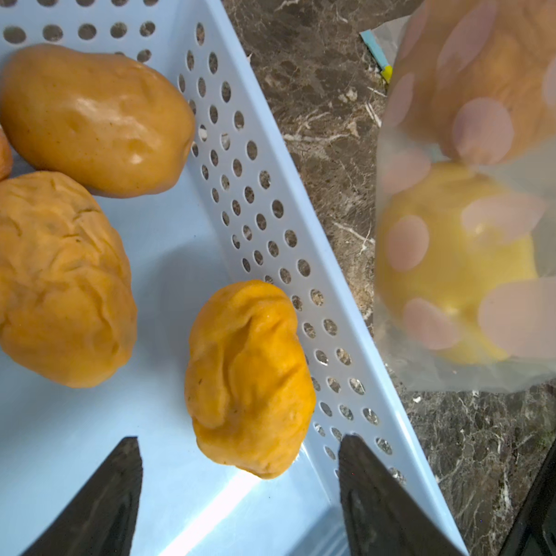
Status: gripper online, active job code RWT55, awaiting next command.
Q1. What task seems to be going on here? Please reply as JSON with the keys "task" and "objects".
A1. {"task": "apparently picking up or moving potato-like items between a basket and a bag", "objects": ["light blue basket", "potato-like items", "translucent spotted bag"]}

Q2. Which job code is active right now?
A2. The active job code is RWT55.

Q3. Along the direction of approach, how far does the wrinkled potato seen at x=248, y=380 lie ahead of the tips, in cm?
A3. about 4.0 centimeters

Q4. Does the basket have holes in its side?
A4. Yes, its side is perforated with rows of small holes.

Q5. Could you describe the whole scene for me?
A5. A light blue plastic basket with perforated sides holds several yellowish-brown, potato-like lumps, some of them wrinkled. To its right, a translucent bag with pale pink spots holds more rounded yellow and orange-brown items, above a dark marbled surface. Two dark gripper fingers reach in from the bottom of the view.

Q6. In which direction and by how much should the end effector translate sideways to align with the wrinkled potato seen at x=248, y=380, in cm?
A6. right 0.4 centimeters

